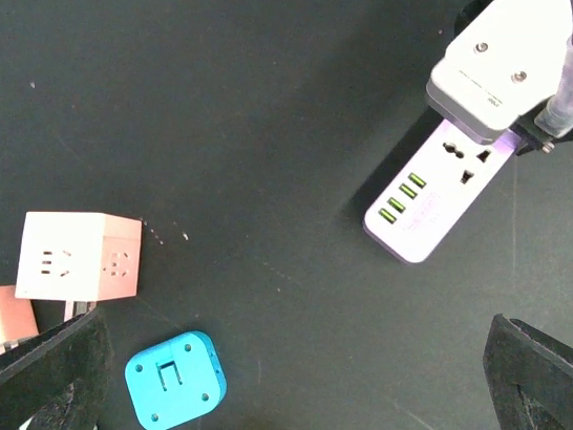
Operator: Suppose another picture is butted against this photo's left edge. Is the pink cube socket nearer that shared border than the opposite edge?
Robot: yes
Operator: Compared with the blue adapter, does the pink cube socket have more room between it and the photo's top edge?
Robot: no
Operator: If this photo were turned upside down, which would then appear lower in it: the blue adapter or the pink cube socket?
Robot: the pink cube socket
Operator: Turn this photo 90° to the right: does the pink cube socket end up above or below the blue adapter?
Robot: above
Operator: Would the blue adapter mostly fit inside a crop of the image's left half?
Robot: yes
